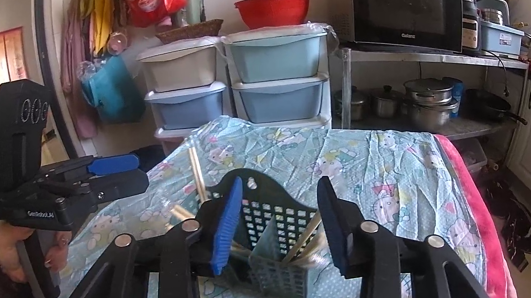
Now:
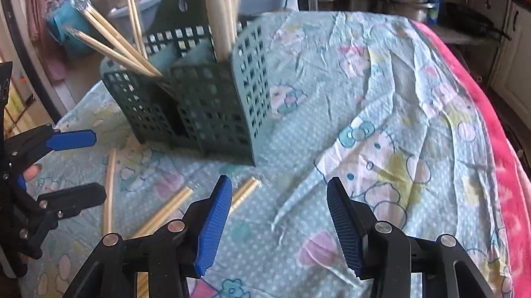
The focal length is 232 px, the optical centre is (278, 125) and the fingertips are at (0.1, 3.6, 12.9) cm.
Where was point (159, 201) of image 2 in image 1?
out of view
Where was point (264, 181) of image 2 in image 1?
out of view
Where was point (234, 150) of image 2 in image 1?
[289, 296]
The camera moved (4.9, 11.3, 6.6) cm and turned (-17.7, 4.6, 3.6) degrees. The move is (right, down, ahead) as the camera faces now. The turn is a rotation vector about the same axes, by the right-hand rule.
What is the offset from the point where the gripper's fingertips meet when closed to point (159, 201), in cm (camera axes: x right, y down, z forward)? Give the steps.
In image 1: out of view, so can't triangulate
Depth ≈ 19.8 cm
Right of the camera ≈ -11.8 cm
Down from the camera ≈ 7.5 cm
From the fingertips = (right, down, depth) - fingertips = (-11.8, 7.5, 19.8) - (0.1, 3.6, 12.9) = (-11.9, 3.9, 6.9) cm
If I closed now, would that point be between the fingertips? no
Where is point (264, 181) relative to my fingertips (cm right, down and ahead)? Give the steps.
In image 1: out of view, so can't triangulate
Depth ≈ 20.7 cm
Right of the camera = (x - centre x) × depth / focal length = (264 - 278) × 20.7 / 232 = -1.2 cm
Down from the camera = (y - centre y) × depth / focal length = (181 - 125) × 20.7 / 232 = 5.0 cm
From the fingertips = (right, down, depth) - fingertips = (-1.2, 5.0, 20.7) - (0.1, 3.6, 12.9) = (-1.3, 1.4, 7.8) cm
If I closed now, would that point be between the fingertips? no
